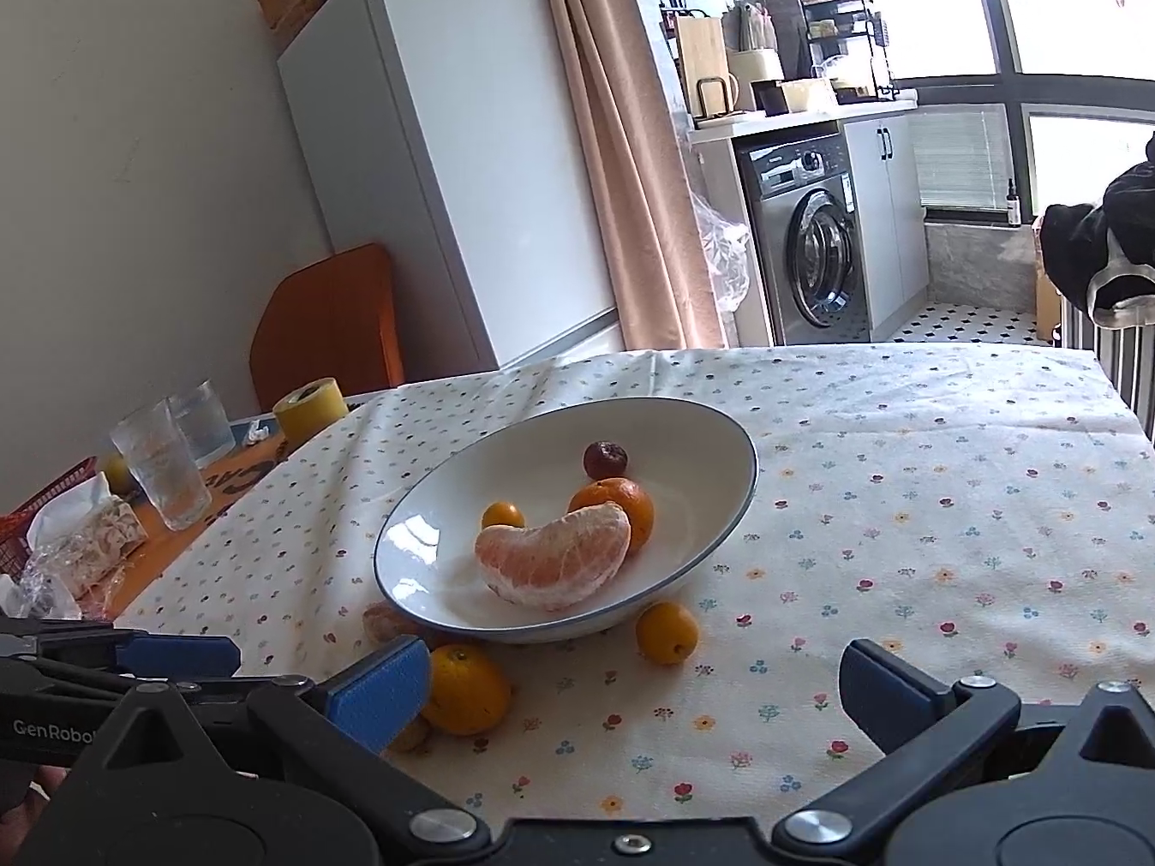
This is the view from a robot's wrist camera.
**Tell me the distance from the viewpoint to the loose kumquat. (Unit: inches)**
The depth is 9.9in.

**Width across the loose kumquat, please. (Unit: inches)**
1.0in wide.

